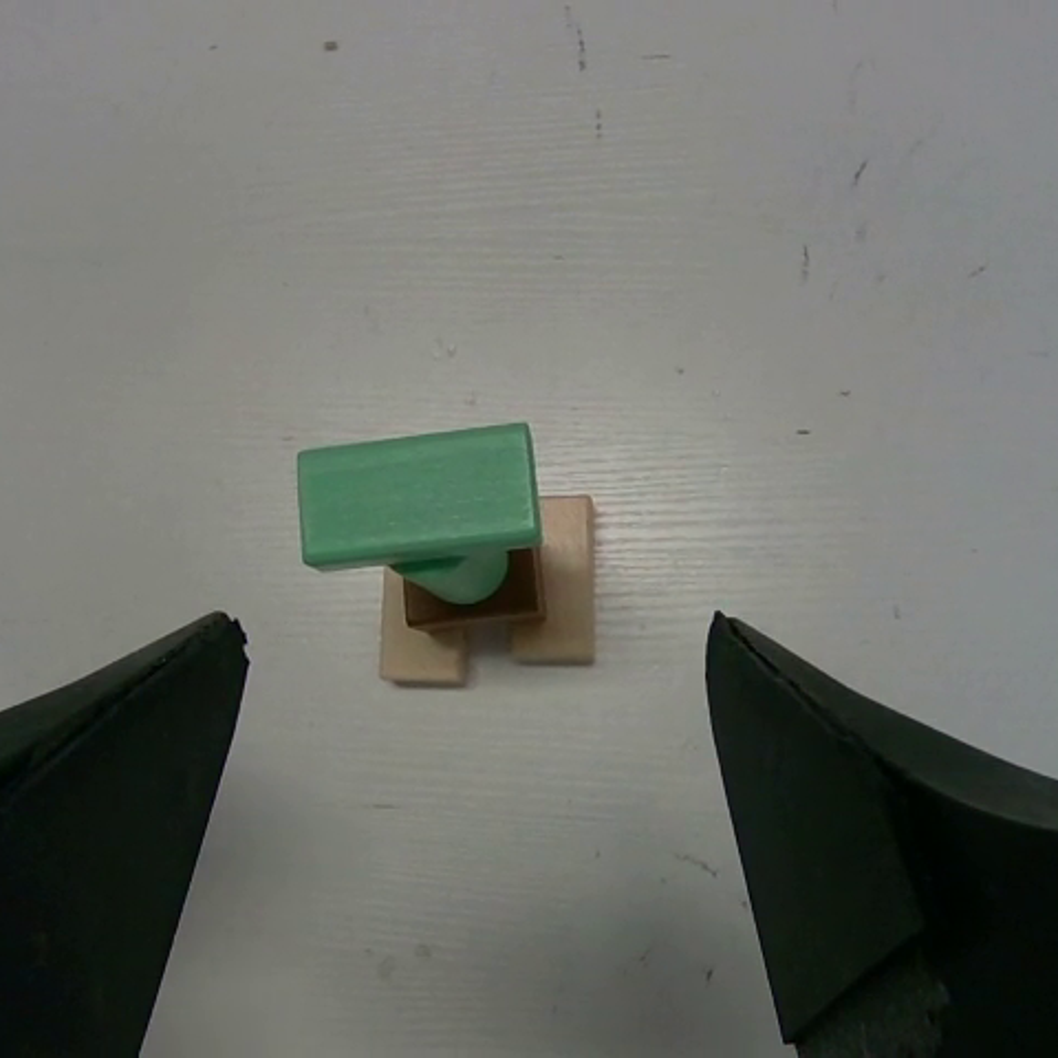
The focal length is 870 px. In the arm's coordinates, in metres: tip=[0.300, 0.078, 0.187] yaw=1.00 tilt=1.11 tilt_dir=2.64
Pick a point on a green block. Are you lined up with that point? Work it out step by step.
Green block: pixel (428, 497)
Spot straight below the gripper: (560, 689)
Gap right in the image ≈ -0.022 m
Gap up in the image ≈ 0.040 m
Image right, in the arm's axes = (cos(yaw), sin(yaw)) = (cos(1.00), sin(1.00)) = (0.540, 0.841)
Image up, in the arm's axes = (-sin(yaw), cos(yaw)) = (-0.841, 0.540)
Move = gap right × image right + gap up × image up = -0.022 × (0.540, 0.841) + 0.040 × (-0.841, 0.540) = (-0.046, 0.003) m
Goal = tip + move = (0.300, 0.078) + (-0.046, 0.003) = (0.254, 0.081) m
Distance to move = √((-0.046)² + 0.003²) = 0.046 m
Lined up (within 0.02 m)? 0.046 ≥ 0.02, so no
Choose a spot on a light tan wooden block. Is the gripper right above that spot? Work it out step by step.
Light tan wooden block: pixel (565, 638)
Spot straight below the gripper: (560, 689)
Gap right in the image ≈ 0.002 m
Gap up in the image ≈ 0.017 m
Image right, in the arm's axes = (cos(yaw), sin(yaw)) = (cos(1.00), sin(1.00)) = (0.540, 0.841)
Image up, in the arm's axes = (-sin(yaw), cos(yaw)) = (-0.841, 0.540)
Move = gap right × image right + gap up × image up = 0.002 × (0.540, 0.841) + 0.017 × (-0.841, 0.540) = (-0.013, 0.011) m
Goal = tip + move = (0.300, 0.078) + (-0.013, 0.011) = (0.287, 0.089) m
Distance to move = √((-0.013)² + 0.011²) = 0.017 m
Lined up (within 0.02 m)? 0.017 < 0.02, so yes
